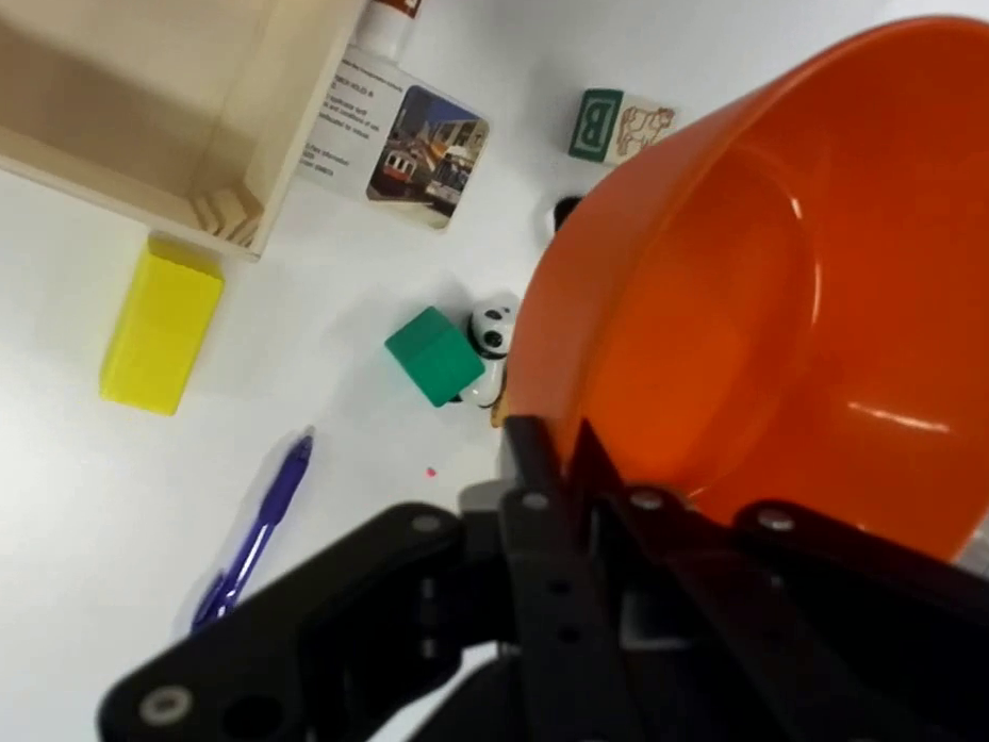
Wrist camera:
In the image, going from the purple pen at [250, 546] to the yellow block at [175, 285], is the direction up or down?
up

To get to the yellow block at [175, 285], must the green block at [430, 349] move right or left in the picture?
left

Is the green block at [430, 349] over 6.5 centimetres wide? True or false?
false

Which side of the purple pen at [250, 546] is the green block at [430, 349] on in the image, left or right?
right

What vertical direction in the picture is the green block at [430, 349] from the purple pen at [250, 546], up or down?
up

